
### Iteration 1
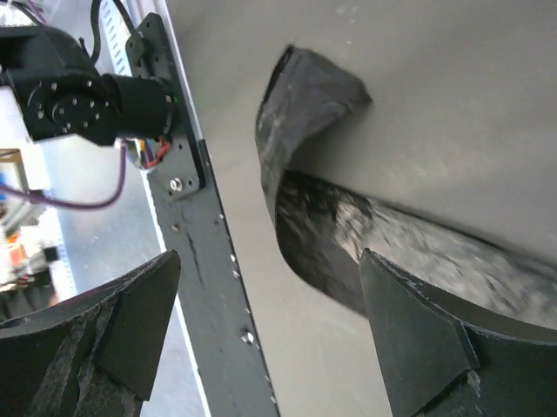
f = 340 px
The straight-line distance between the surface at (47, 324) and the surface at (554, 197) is 22.2 cm.

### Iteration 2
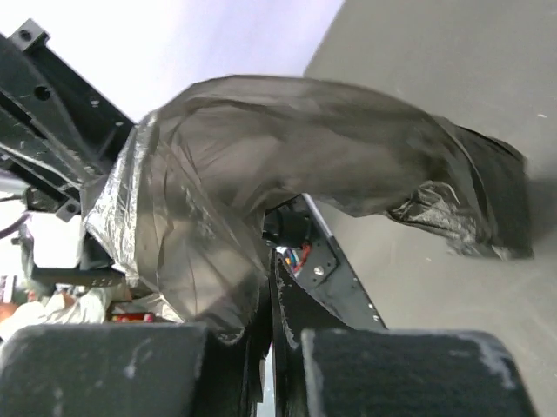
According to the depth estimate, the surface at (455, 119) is 39.5 cm from the camera.
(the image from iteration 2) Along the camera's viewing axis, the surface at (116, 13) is 53.4 cm out.
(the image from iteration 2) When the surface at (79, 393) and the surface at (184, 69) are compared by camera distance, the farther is the surface at (184, 69).

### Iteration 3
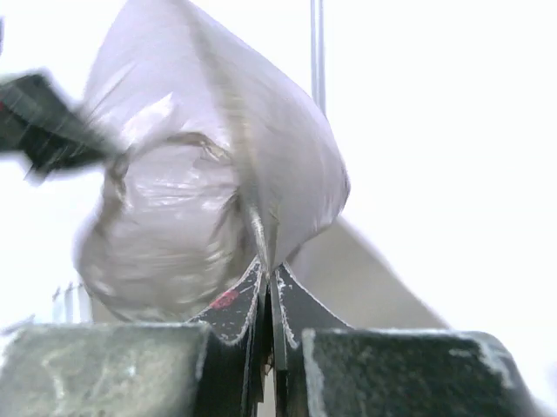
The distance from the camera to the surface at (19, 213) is 73.6 cm.
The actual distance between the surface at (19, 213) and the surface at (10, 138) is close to 51.4 cm.
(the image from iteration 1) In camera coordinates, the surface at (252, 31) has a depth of 28.7 cm.
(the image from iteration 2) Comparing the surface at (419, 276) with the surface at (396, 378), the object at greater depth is the surface at (419, 276).
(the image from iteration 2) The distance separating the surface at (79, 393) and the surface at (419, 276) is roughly 42.8 cm.
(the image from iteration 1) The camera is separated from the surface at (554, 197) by 17.6 cm.
